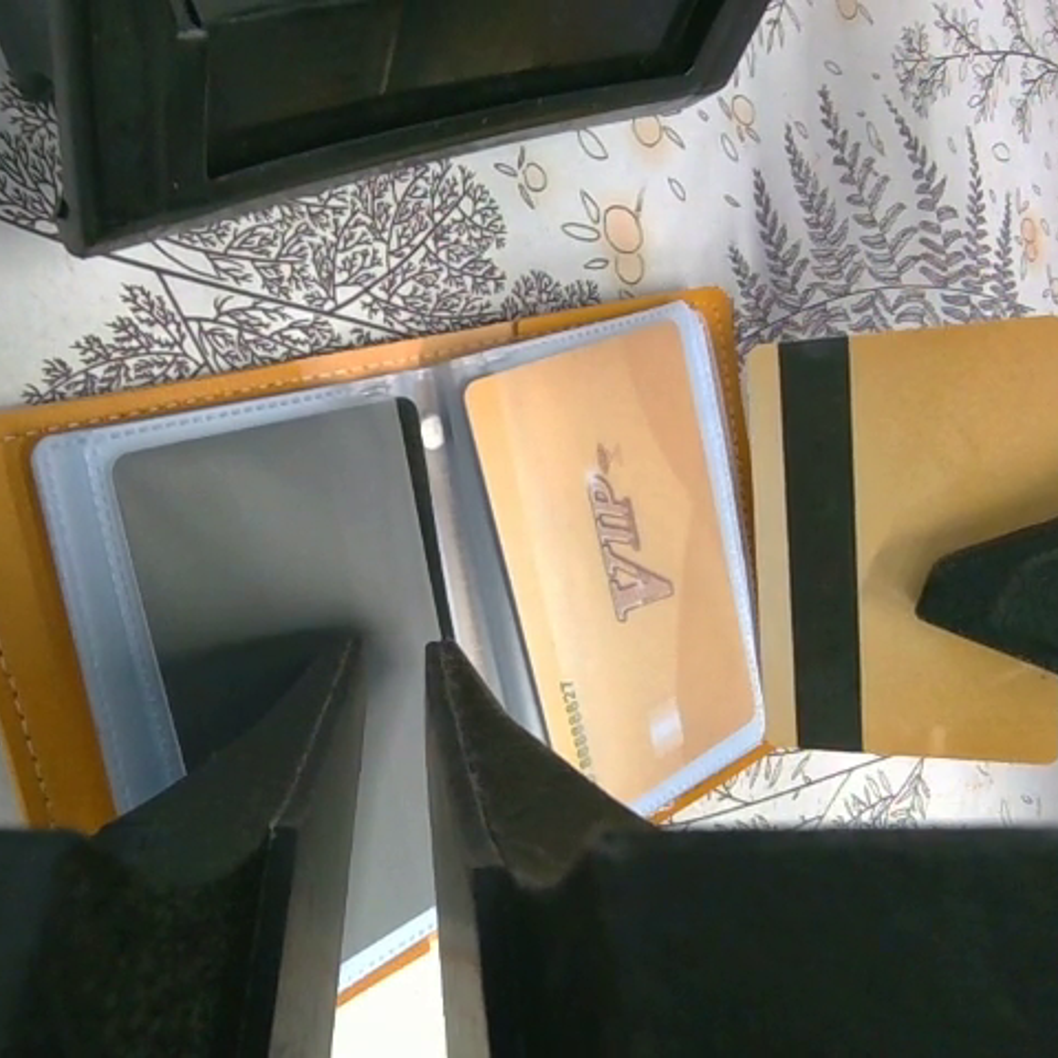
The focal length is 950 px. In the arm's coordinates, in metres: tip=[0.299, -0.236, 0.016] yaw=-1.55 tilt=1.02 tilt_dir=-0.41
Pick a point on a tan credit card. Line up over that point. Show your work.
Tan credit card: at (587, 430)
Spot straight below the gripper: (376, 654)
Error right in the picture ≈ 0.042 m
Error up in the picture ≈ 0.039 m
Picture right, in the arm's axes = (cos(yaw), sin(yaw)) = (cos(-1.55), sin(-1.55)) = (0.021, -1.000)
Picture up, in the arm's axes = (-sin(yaw), cos(yaw)) = (1.000, 0.021)
Move = error right × picture right + error up × picture up = 0.042 × (0.021, -1.000) + 0.039 × (1.000, 0.021) = (0.040, -0.041) m
New position = tip + move = (0.299, -0.236) + (0.040, -0.041) = (0.339, -0.277) m
Distance to move = √(0.040² + (-0.041)²) = 0.057 m
Already lined up (within 0.02 m)? 0.057 ≥ 0.02, so no
